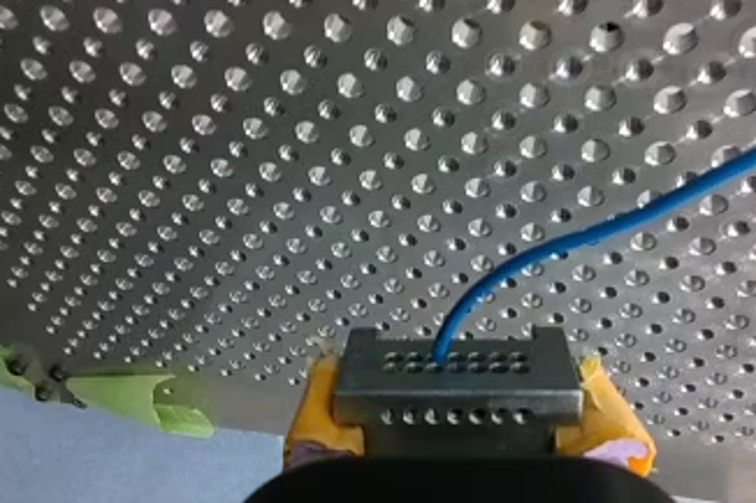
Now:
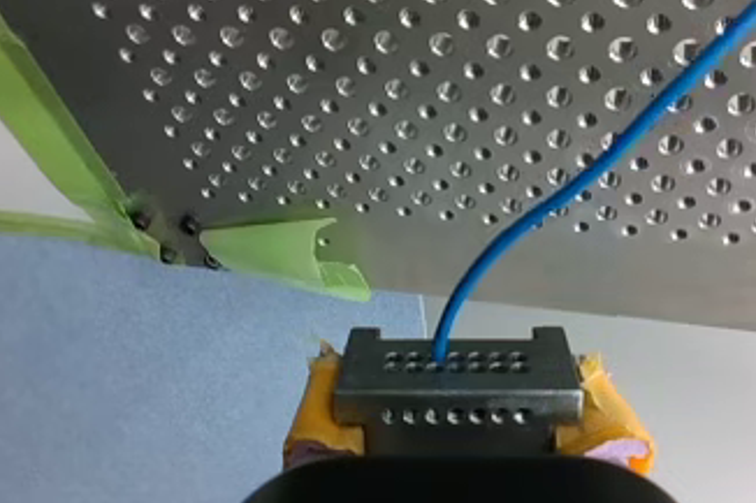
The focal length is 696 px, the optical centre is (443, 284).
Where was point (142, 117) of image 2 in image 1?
[9, 296]
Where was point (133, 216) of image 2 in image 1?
[10, 364]
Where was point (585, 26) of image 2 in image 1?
[320, 265]
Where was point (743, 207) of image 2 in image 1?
hidden
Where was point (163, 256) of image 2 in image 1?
[38, 395]
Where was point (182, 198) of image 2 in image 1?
[51, 352]
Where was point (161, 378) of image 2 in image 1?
[47, 493]
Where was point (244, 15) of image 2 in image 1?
[77, 239]
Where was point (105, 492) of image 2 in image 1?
out of view
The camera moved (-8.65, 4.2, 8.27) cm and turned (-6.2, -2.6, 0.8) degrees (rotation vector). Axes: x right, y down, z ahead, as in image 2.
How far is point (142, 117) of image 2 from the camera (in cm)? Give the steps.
Match in image 1: (9, 296)
Lens distortion: small
With the camera's turn undone = (9, 296) rotated by (6.2, 2.6, -0.8) degrees = (50, 227)
Disparity in y = 227 - 117 = 110 px
Pixels from centre = 227 - 284 = -57 px
Depth = (focal length * move down - pixels from centre * move ahead) / disparity = (696 * 4.2 - (-57) * 8.27) / 110 = (2923.2 - (-471.39)) / 110 = 3394.59 / 110 = 30.9 cm
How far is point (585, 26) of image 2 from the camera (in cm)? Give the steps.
Match in image 1: (320, 265)
Lens distortion: small
With the camera's turn undone = (320, 265) rotated by (6.2, 2.6, -0.8) degrees = (351, 191)
Disparity in x = 351 - 585 = -234 px
Pixels from centre = 351 - 443 = -92 px
Depth = (focal length * move right - pixels from centre * move ahead) / disparity = (696 * (-8.65) - (-92) * 8.27) / (-234) = (-6020.4 - (-760.84)) / (-234) = -5259.56 / (-234) = 22.5 cm
